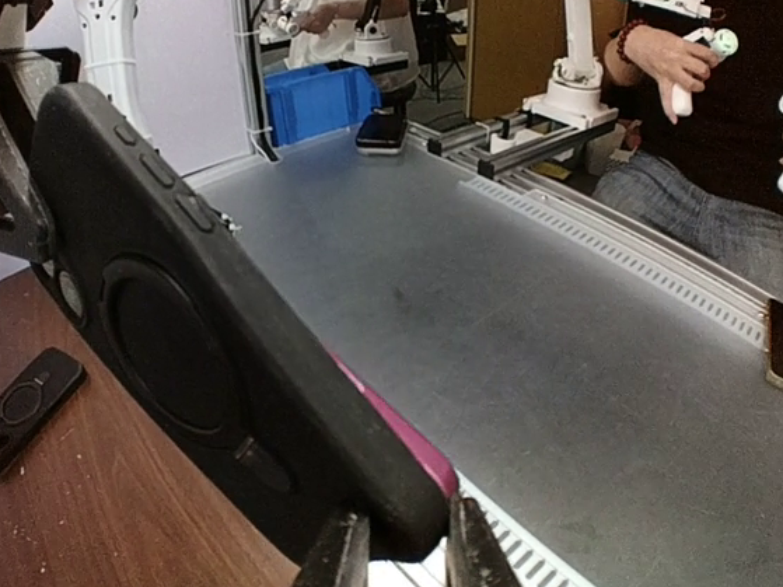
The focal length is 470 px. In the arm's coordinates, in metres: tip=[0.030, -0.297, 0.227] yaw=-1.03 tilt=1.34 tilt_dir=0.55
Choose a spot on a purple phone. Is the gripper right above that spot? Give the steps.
Purple phone: at (433, 461)
Spot straight below the gripper: (405, 520)
Error right in the picture ~ 0.007 m
Error up in the picture ~ 0.010 m
Picture right, in the arm's axes = (cos(yaw), sin(yaw)) = (cos(-1.03), sin(-1.03)) = (0.515, -0.857)
Picture up, in the arm's axes = (-sin(yaw), cos(yaw)) = (0.857, 0.515)
Move = error right * picture right + error up * picture up = 0.007 * (0.515, -0.857) + 0.010 * (0.857, 0.515) = (0.012, -0.001) m
New position = tip + move = (0.030, -0.297) + (0.012, -0.001) = (0.042, -0.298) m
Length of the move = sqrt(0.012**2 + (-0.001)**2) = 0.012 m
Lined up (within 0.02 m)? 0.012 < 0.02, so yes
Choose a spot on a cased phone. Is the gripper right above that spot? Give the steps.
Cased phone: at (3, 430)
Spot straight below the gripper: (405, 520)
Error right in the picture ~ -0.383 m
Error up in the picture ~ 0.118 m
Picture right, in the arm's axes = (cos(yaw), sin(yaw)) = (cos(-1.03), sin(-1.03)) = (0.515, -0.857)
Picture up, in the arm's axes = (-sin(yaw), cos(yaw)) = (0.857, 0.515)
Move = error right * picture right + error up * picture up = -0.383 * (0.515, -0.857) + 0.118 * (0.857, 0.515) = (-0.096, 0.389) m
New position = tip + move = (0.030, -0.297) + (-0.096, 0.389) = (-0.066, 0.092) m
Length of the move = sqrt((-0.096)**2 + 0.389**2) = 0.401 m
Lined up (within 0.02 m)? 0.401 >= 0.02, so no
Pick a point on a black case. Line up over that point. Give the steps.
Black case: at (181, 314)
Spot straight below the gripper: (405, 520)
Error right in the picture ~ -0.045 m
Error up in the picture ~ 0.026 m
Picture right, in the arm's axes = (cos(yaw), sin(yaw)) = (cos(-1.03), sin(-1.03)) = (0.515, -0.857)
Picture up, in the arm's axes = (-sin(yaw), cos(yaw)) = (0.857, 0.515)
Move = error right * picture right + error up * picture up = -0.045 * (0.515, -0.857) + 0.026 * (0.857, 0.515) = (-0.001, 0.052) m
New position = tip + move = (0.030, -0.297) + (-0.001, 0.052) = (0.029, -0.245) m
Length of the move = sqrt((-0.001)**2 + 0.052**2) = 0.052 m
Already lined up (within 0.02 m)? 0.052 >= 0.02, so no
